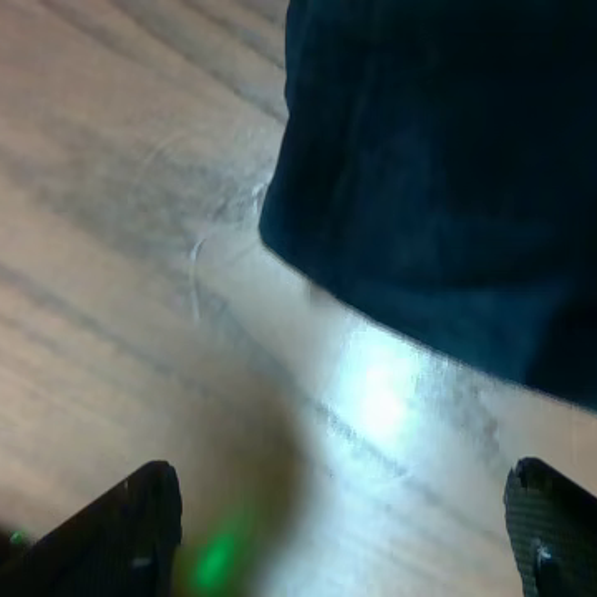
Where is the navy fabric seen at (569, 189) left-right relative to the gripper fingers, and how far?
Right 45 mm.
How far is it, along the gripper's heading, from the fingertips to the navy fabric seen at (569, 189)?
33 mm.
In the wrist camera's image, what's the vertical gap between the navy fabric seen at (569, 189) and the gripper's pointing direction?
Up 45 mm.
